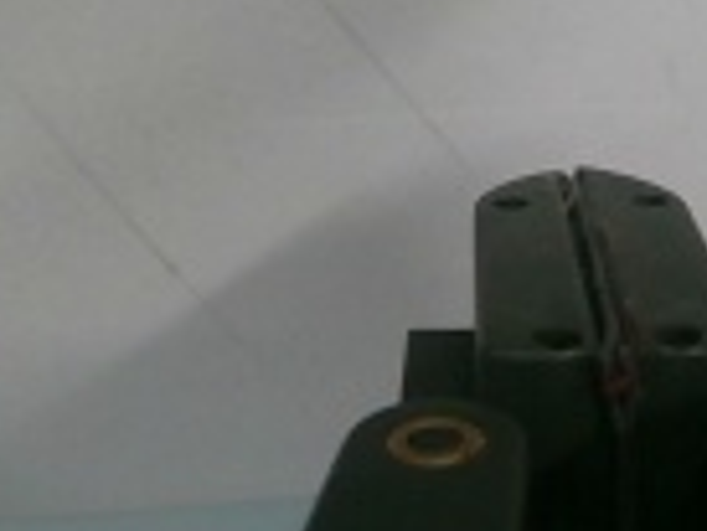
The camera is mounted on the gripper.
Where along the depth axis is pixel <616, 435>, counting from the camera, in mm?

Roughly 72 mm from the viewpoint.

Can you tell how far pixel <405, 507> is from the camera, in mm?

Looks like 63 mm.

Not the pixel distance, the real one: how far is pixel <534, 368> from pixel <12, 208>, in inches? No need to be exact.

They're about 3 in apart.

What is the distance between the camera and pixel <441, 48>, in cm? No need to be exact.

The depth is 12 cm.

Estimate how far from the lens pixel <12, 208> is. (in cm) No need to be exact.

Somewhere near 12 cm.

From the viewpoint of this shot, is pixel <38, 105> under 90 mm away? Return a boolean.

false

